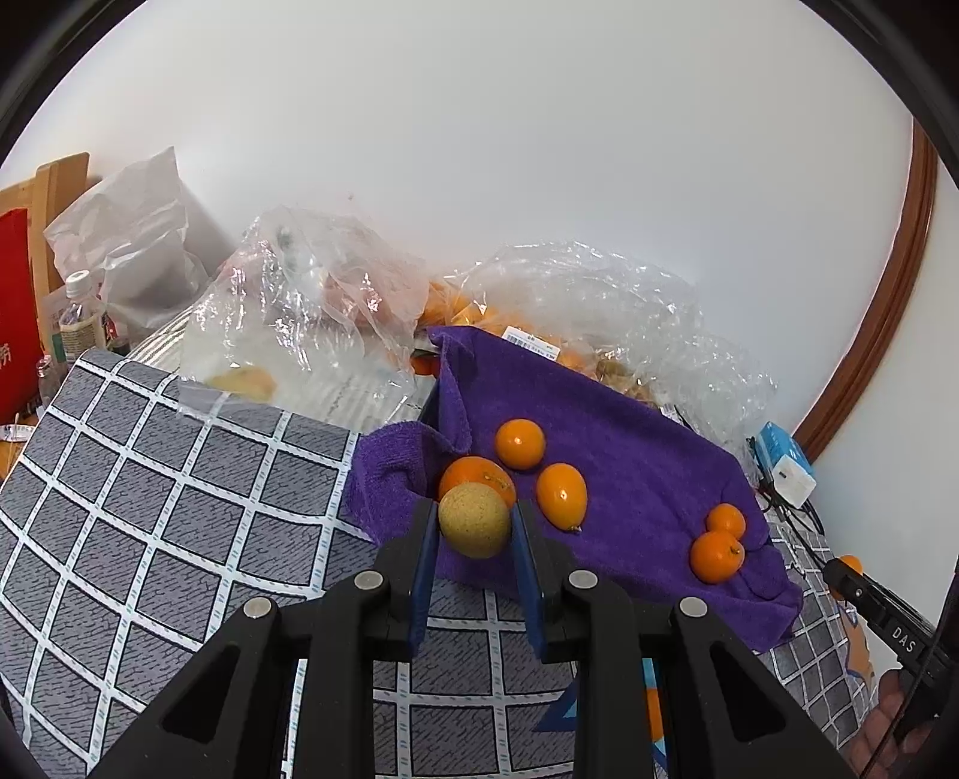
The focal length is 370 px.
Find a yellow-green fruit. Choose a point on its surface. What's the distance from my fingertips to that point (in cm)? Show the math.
Where the fingertips would meet: pixel (474, 511), depth: about 13.1 cm
Yellow-green fruit: pixel (474, 515), depth: about 10.7 cm
Forward = object depth - fingertip depth = 10.7 - 13.1 = -2.4 cm
Right of the fingertips: about 0.0 cm
Down from the fingertips: about -0.5 cm
Distance = sqrt(forward^2 + right^2 + down^2) = sqrt((-2.4)^2 + 0.0^2 + (-0.5)^2) = 2.5 cm
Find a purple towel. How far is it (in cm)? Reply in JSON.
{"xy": [654, 477], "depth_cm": 30.1}
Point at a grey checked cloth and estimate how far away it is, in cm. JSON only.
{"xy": [244, 512], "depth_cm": 15.0}
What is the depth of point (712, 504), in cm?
30.6
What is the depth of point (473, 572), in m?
0.164
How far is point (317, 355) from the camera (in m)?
0.239
